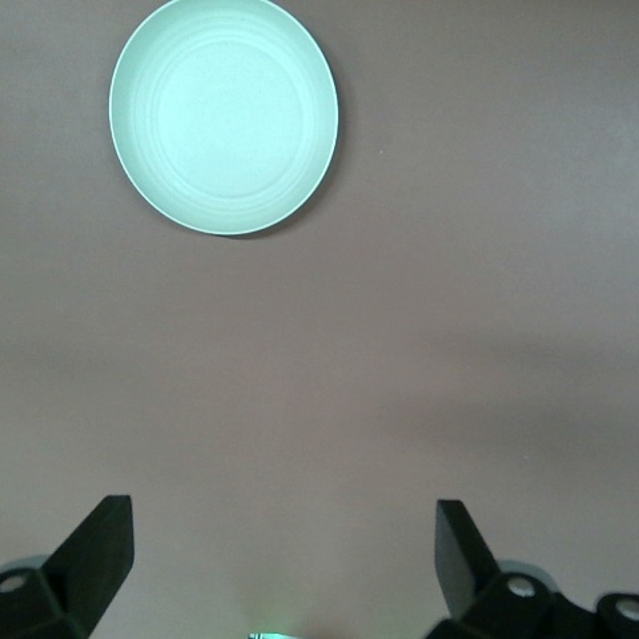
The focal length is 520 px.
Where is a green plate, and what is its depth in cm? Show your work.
Position in the image: (222, 96)
Endpoints: (109, 117), (337, 117)
Apparent span = 337 - 109 = 228 px
Real span ≈ 22.7 cm
Depth = focal length * real span / apparent span = 520 * 22.7 / 228 = 51.8 cm
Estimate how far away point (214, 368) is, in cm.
58.6
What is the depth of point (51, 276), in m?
0.573
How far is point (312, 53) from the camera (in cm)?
48.9
